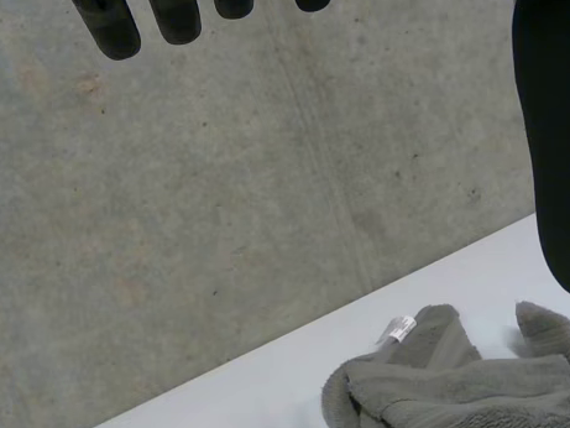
How far is the spot at (84, 126) from me, looking through this camera in m?
0.614 metres

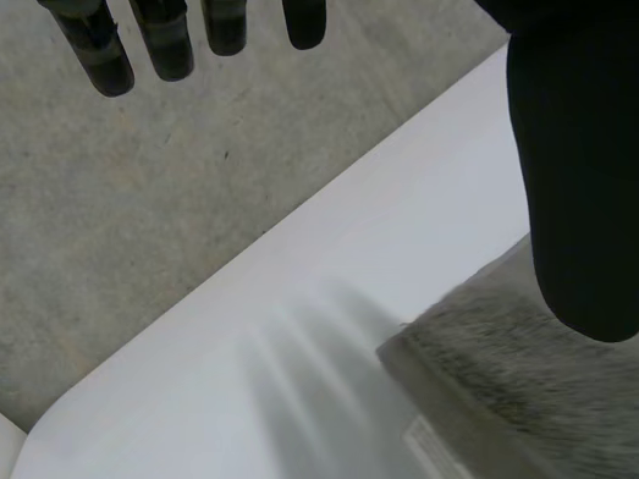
How far is the concrete floor at pixel (115, 213) from me, looking through this camera in m?
0.514 metres

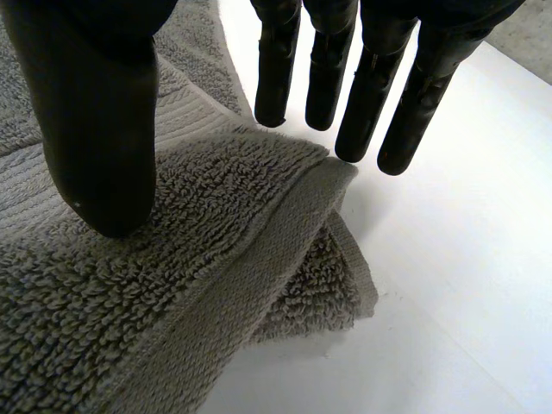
How far is the spot at (527, 319) from me, looking through this camera in m?
0.177 metres

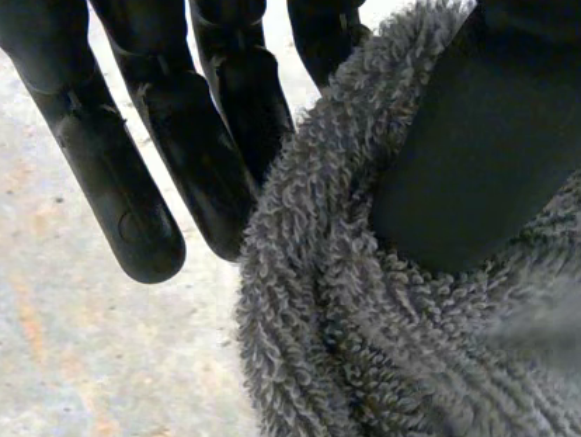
How far is the spot at (192, 318) from me, looking through this camera in m?
0.692 metres

